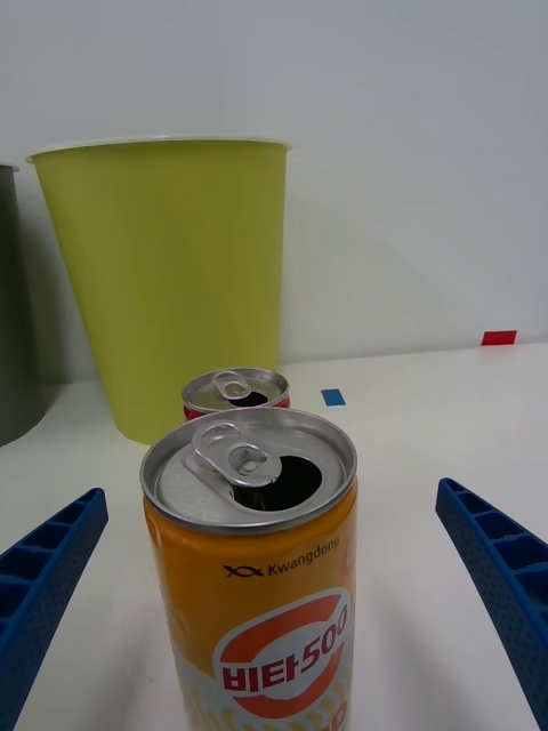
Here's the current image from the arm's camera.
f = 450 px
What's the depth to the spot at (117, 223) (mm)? 296
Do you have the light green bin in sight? yep
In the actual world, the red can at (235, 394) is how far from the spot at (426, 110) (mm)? 408
